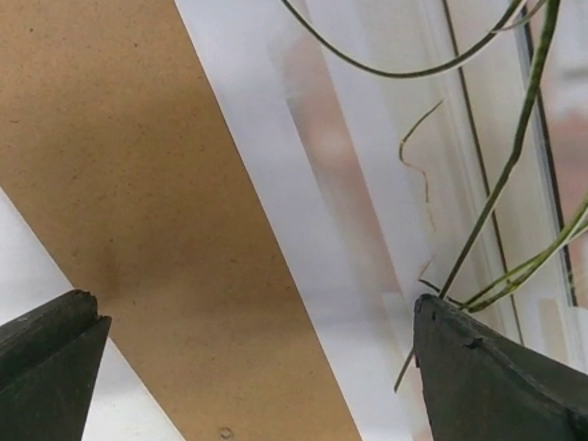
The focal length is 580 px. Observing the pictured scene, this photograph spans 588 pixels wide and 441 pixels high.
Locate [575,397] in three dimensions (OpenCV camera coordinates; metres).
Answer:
(0.040, 0.025, 0.081)

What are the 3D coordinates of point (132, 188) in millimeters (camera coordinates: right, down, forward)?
(-42, -8, 148)

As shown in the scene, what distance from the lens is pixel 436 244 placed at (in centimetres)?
15.9

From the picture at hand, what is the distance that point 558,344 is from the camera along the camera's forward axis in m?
0.17

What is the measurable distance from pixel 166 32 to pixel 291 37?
0.03 m

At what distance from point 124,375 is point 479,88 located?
0.13 meters

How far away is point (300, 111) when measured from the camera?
14.4cm

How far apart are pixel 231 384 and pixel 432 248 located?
0.239ft

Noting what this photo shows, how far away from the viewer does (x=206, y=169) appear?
0.483 feet

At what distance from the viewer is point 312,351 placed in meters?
0.17

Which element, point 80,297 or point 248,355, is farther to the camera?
point 248,355

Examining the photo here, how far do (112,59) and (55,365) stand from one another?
2.80 inches

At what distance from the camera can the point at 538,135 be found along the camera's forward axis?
0.14 metres

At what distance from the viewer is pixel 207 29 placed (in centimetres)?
13.5

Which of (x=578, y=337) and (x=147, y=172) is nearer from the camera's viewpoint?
(x=147, y=172)

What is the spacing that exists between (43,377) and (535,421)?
0.287ft

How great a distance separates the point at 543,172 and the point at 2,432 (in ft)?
0.44

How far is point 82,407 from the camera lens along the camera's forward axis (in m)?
0.13

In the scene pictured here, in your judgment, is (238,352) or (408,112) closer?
(408,112)

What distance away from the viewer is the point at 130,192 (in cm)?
14.8

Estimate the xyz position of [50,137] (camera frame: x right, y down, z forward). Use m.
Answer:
(-0.061, -0.021, 0.142)
